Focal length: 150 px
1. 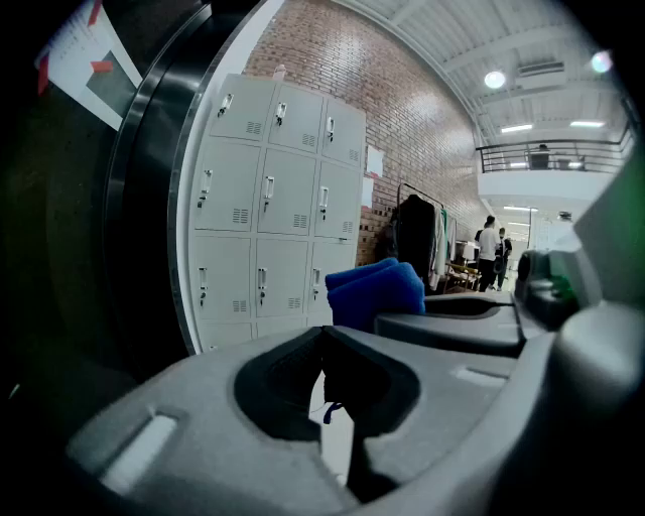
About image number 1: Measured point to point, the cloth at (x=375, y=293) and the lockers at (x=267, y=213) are 0.697 m apart.
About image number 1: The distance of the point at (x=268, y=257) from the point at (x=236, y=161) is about 0.490 m.
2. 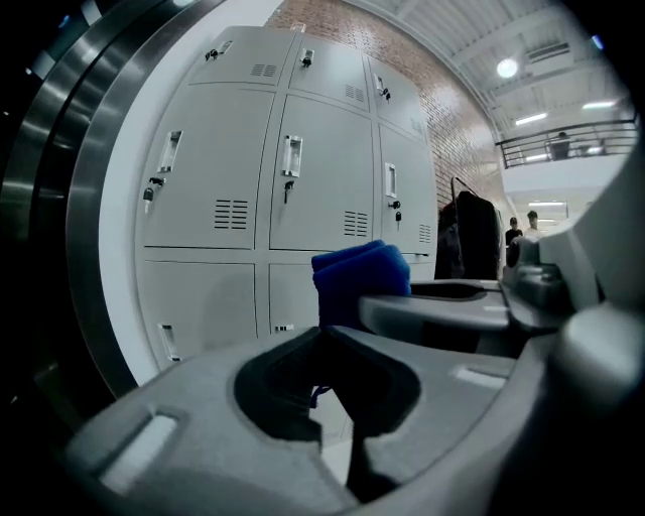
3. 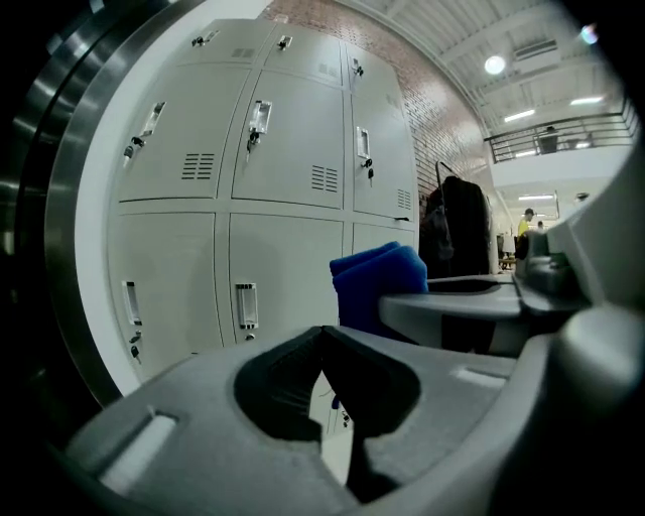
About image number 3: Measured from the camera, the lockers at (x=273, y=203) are 0.311 m away.
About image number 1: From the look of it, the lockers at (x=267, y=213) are 0.691 m from the camera.
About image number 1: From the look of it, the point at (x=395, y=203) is 1.552 m from the camera.
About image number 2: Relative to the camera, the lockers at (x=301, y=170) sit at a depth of 0.323 m.
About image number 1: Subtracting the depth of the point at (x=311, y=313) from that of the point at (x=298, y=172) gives -0.151 m.
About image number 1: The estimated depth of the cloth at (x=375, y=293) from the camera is 0.110 m.
